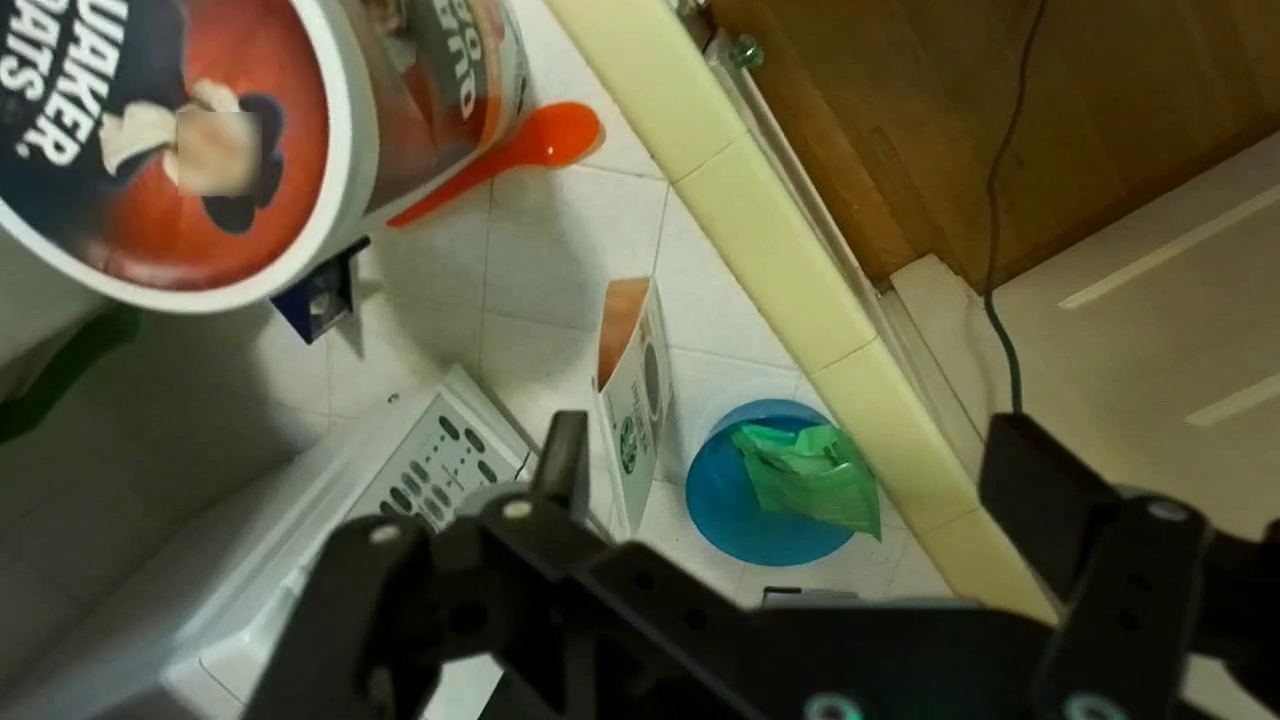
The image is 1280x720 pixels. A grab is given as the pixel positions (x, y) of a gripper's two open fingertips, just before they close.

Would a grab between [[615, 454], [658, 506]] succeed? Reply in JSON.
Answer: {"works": false, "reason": "finger_hits_object"}

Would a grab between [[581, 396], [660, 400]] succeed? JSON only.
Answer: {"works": true}

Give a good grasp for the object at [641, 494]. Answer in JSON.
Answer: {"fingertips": [[582, 440], [669, 424]]}

